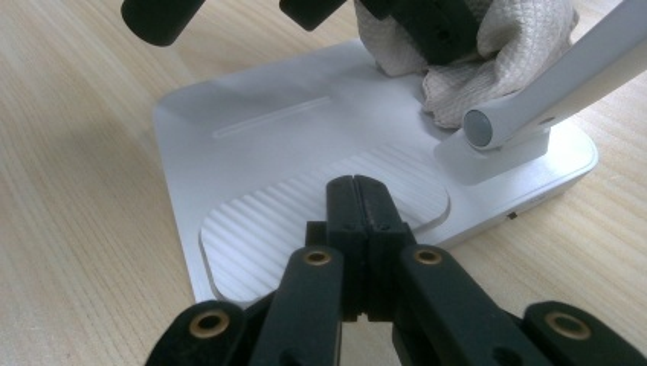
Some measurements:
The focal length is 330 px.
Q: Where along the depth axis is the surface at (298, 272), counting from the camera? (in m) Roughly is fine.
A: 0.07
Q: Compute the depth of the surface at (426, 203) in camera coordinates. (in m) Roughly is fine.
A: 0.10
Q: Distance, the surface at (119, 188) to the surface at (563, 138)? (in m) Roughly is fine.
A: 0.19
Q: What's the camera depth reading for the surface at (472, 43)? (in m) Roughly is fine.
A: 0.14
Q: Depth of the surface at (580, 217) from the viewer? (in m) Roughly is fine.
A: 0.14
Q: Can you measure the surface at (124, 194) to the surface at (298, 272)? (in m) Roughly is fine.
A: 0.12
